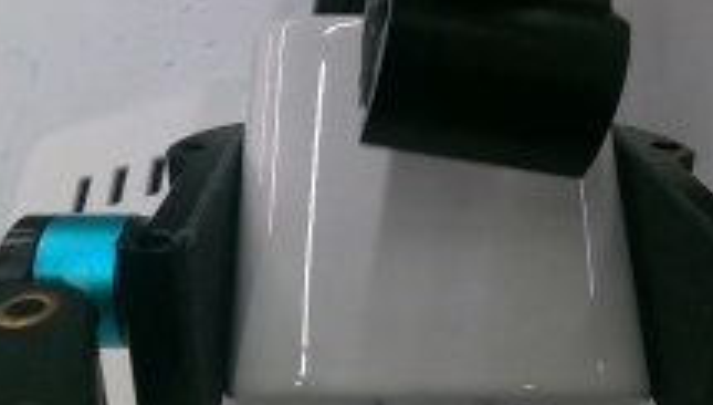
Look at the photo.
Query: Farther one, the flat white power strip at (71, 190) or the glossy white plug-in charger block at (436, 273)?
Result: The flat white power strip, I'd say.
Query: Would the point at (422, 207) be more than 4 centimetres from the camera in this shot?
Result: yes
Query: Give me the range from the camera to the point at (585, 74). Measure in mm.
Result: Roughly 88 millimetres from the viewpoint.
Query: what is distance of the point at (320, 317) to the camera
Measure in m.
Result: Depth: 0.073 metres.
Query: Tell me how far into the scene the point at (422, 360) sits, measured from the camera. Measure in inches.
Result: 2.8 inches or so.
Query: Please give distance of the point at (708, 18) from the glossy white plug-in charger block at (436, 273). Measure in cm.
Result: It comes to 15.0 centimetres.
